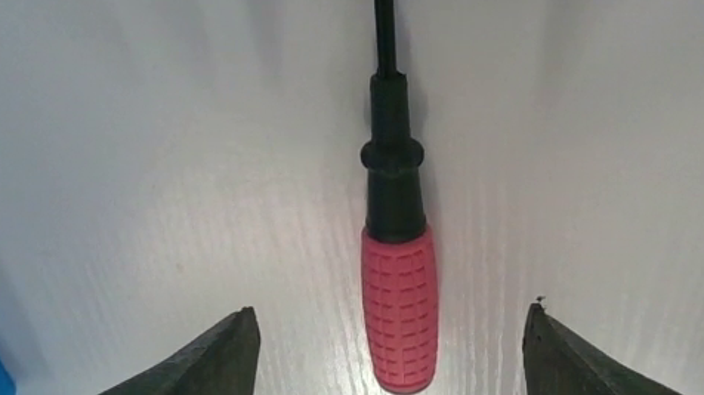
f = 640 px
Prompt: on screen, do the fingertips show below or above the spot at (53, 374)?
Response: above

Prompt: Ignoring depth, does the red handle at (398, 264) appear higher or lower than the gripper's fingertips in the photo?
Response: higher

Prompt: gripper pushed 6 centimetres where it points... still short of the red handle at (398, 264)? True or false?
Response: false

